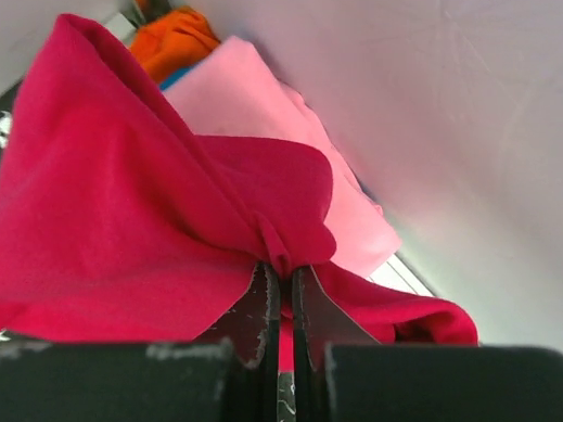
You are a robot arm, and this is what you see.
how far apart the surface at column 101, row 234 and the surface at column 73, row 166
Around 0.029 metres.
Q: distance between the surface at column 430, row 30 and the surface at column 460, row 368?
Best guess: 0.139 metres.
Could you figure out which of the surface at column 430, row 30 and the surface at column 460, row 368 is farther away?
That's the surface at column 430, row 30.
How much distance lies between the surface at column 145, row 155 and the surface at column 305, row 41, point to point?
About 0.116 metres, straight-line.
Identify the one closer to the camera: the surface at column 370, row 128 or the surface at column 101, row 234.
Should be the surface at column 101, row 234.
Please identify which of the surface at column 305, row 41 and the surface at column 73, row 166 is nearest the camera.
the surface at column 73, row 166
